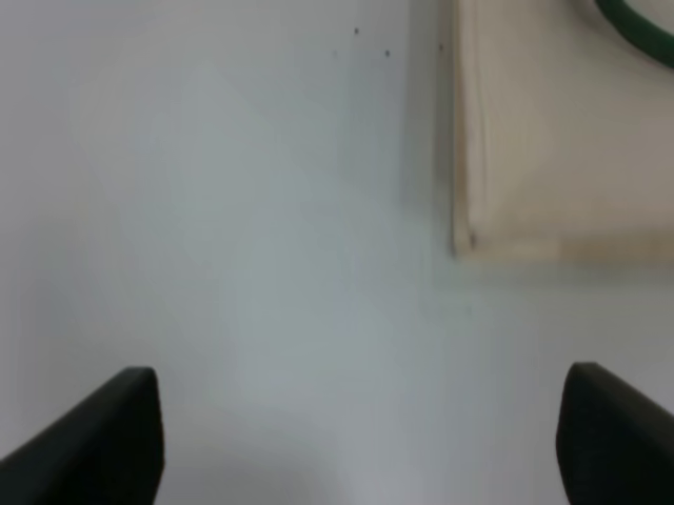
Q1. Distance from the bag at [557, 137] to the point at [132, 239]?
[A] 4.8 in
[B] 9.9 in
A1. [B]

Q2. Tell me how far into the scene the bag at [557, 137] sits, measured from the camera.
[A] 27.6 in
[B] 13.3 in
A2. [B]

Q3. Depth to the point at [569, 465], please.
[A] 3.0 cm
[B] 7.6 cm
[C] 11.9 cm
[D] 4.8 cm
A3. [C]

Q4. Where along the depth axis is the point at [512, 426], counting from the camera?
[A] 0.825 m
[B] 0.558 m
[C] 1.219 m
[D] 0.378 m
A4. [D]

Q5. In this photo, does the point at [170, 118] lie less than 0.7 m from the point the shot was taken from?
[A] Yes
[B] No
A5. [A]

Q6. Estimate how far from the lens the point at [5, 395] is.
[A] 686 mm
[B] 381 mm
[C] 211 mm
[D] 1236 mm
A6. [B]

